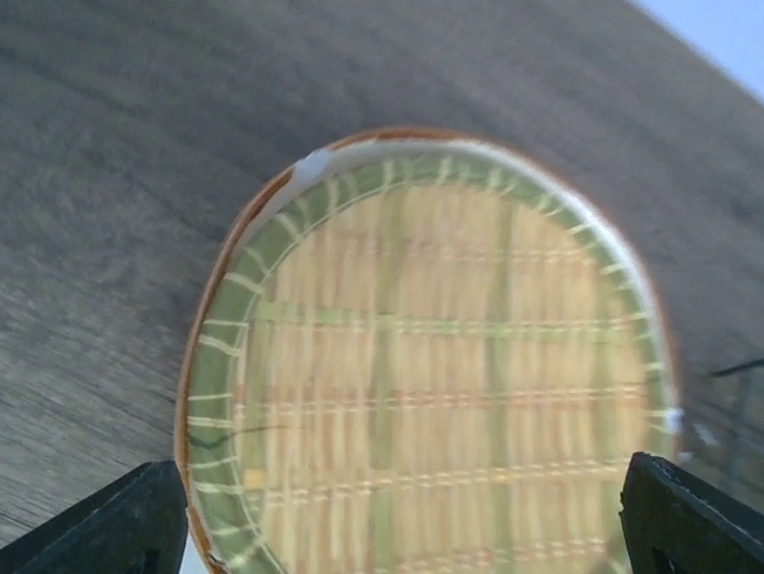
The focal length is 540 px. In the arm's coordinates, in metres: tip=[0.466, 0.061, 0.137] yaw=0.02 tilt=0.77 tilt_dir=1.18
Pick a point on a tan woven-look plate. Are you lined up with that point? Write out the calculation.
Tan woven-look plate: pixel (427, 381)
Where the gripper would land, going straight down: (307, 468)
Offset right in the picture ≈ 0.045 m
Offset up in the picture ≈ 0.029 m
Picture right, in the arm's axes = (cos(yaw), sin(yaw)) = (cos(0.02), sin(0.02)) = (1.000, 0.020)
Picture up, in the arm's axes = (-sin(yaw), cos(yaw)) = (-0.020, 1.000)
Move = offset right * picture right + offset up * picture up = 0.045 * (1.000, 0.020) + 0.029 * (-0.020, 1.000) = (0.044, 0.030) m
Goal = tip + move = (0.466, 0.061) + (0.044, 0.030) = (0.510, 0.091) m
Length of the move = sqrt(0.044^2 + 0.030^2) = 0.053 m
Lined up (within 0.02 m)? 0.053 >= 0.02, so no
